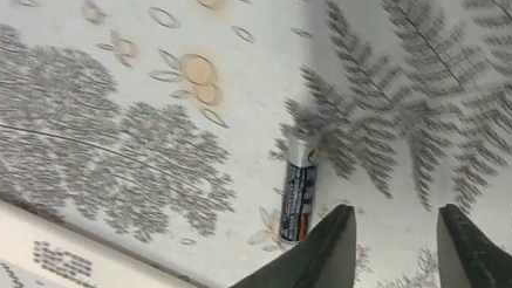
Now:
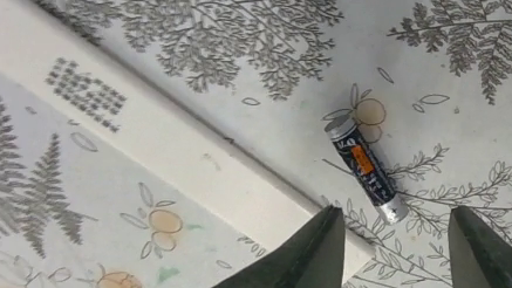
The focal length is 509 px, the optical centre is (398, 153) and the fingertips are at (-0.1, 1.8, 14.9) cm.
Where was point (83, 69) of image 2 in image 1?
[54, 246]
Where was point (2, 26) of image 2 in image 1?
out of view
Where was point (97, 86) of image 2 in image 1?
[68, 256]
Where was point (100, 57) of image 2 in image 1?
[63, 233]
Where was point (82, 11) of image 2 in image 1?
[42, 198]
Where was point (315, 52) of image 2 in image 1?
[218, 187]
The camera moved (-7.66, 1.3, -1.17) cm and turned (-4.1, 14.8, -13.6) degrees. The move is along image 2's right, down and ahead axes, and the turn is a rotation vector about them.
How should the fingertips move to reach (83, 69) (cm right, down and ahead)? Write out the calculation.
Same point in image 1: (54, 246)
Lens distortion: small
With the camera's turn undone = (54, 246) rotated by (4.1, -14.8, 13.6) degrees = (-193, 106)
Shift in x = -193 - 83 = -276 px
Pixels from centre = -193 - 398 = -591 px
Depth = (focal length * move right - pixels from centre * move ahead) / shift = (509 * (-7.66) - (-591) * (-1.17)) / (-276) = (-3898.94 - 691.47) / (-276) = -4590.41 / (-276) = 16.6 cm
Right of the camera = (x - centre x) * depth / focal length = (83 - 398) * 16.6 / 509 = -10.3 cm
Down from the camera = (y - centre y) * depth / focal length = (69 - 153) * 16.6 / 509 = -2.7 cm
Offset = (right, down, depth) - fingertips = (-10.3, -2.7, 16.6) - (-0.1, 1.8, 14.9) = (-10.2, -4.5, 1.7) cm
Between the fingers? no
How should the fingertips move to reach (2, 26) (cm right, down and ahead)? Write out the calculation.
Same point in image 1: out of view, so can't triangulate
Depth ≈ 15.8 cm
Right of the camera ≈ -12.5 cm
Down from the camera ≈ -4.0 cm
Offset = (right, down, depth) - fingertips = (-12.5, -4.0, 15.8) - (-0.1, 1.8, 14.9) = (-12.4, -5.8, 0.9) cm
Between the fingers? no
